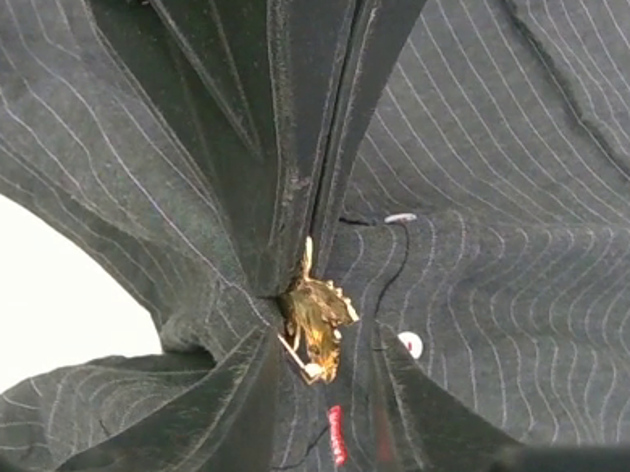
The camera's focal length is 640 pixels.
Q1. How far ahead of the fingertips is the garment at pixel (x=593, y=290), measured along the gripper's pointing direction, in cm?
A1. ~10.5 cm

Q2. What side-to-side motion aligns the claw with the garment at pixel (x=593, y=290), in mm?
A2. right 127 mm

